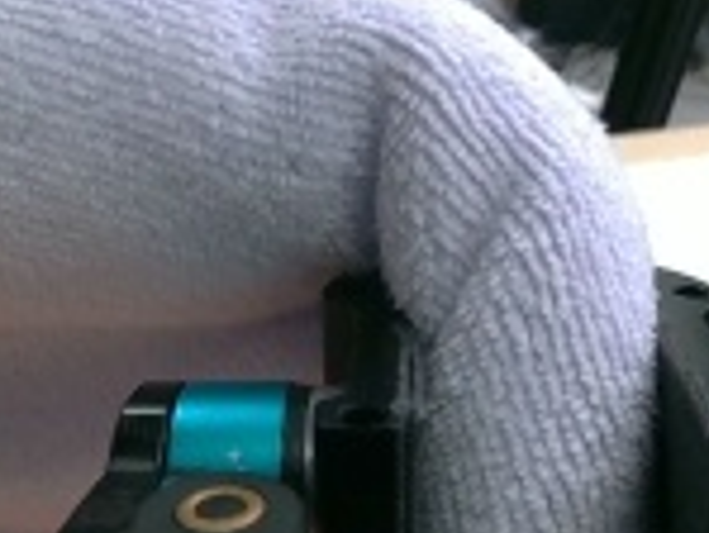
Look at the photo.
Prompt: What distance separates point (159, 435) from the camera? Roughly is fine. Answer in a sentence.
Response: The distance between the camera and point (159, 435) comes out to 8cm.

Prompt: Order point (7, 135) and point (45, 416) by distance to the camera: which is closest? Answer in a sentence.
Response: Between point (7, 135) and point (45, 416), the lens is nearest to point (7, 135).

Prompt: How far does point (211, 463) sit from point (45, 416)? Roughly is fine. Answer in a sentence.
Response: The segment joining point (45, 416) and point (211, 463) has a length of 4cm.

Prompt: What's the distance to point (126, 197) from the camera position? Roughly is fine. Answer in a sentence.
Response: The z-distance from the camera to point (126, 197) is 9cm.

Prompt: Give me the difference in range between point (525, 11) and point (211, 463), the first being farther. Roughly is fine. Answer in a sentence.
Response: Behind point (211, 463), at a greater camera distance, sits point (525, 11), by 329cm.

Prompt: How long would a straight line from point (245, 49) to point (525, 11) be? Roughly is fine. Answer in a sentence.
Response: Taking depth into account, point (245, 49) and point (525, 11) are 342cm apart.

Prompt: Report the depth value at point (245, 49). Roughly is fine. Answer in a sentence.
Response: The camera sees point (245, 49) at a depth of 9cm.

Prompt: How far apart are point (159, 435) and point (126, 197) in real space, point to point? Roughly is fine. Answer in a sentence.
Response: The distance separating point (159, 435) and point (126, 197) is roughly 2cm.

